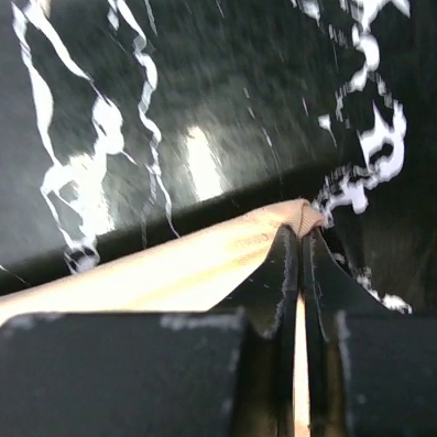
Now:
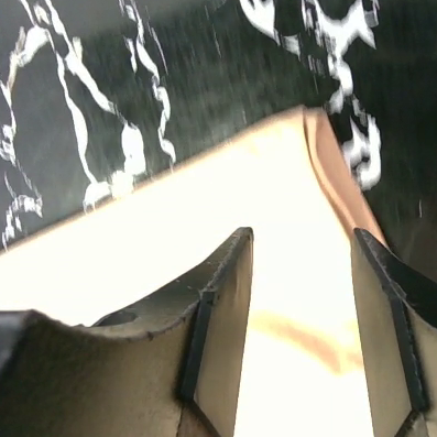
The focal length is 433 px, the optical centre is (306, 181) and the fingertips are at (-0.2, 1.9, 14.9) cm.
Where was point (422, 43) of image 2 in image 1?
out of view
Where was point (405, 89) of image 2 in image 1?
out of view
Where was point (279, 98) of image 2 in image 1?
[290, 74]
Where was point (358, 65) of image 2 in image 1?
[387, 38]
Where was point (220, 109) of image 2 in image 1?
[218, 81]
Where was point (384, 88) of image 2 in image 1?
[416, 67]
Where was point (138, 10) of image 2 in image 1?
out of view
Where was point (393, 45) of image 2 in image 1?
[431, 16]
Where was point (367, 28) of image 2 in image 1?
out of view
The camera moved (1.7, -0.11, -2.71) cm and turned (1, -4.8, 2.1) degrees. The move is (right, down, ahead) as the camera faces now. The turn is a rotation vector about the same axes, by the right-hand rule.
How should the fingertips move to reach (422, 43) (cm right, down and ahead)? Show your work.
In image 1: out of view, so can't triangulate
Depth by eye ≈ 16.2 cm
Right of the camera = (x - centre x) · depth / focal length = (422 - 306) · 16.2 / 433 = 4.3 cm
Down from the camera = (y - centre y) · depth / focal length = (43 - 181) · 16.2 / 433 = -5.2 cm
From the fingertips = (right, down, depth) - fingertips = (4.3, -5.2, 16.2) - (-0.2, 1.9, 14.9) = (4.5, -7.1, 1.3) cm
Is that point where the fingertips would close? no
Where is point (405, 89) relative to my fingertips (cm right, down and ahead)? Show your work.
In image 1: out of view, so can't triangulate
Depth by eye ≈ 16.8 cm
Right of the camera = (x - centre x) · depth / focal length = (405 - 306) · 16.8 / 433 = 3.8 cm
Down from the camera = (y - centre y) · depth / focal length = (89 - 181) · 16.8 / 433 = -3.6 cm
From the fingertips = (right, down, depth) - fingertips = (3.8, -3.6, 16.8) - (-0.2, 1.9, 14.9) = (4.0, -5.5, 1.9) cm
Is that point where the fingertips would close? no
